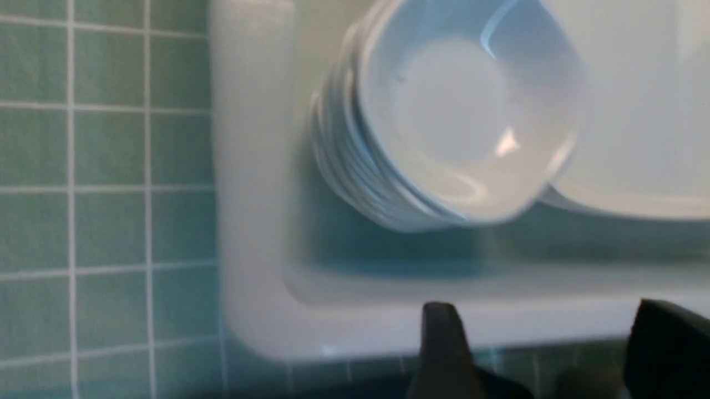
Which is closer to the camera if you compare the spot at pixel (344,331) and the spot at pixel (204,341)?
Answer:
spot at pixel (344,331)
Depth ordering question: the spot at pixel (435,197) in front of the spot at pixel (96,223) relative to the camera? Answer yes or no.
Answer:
Yes
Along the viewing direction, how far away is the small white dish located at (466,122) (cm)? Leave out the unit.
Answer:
26.2
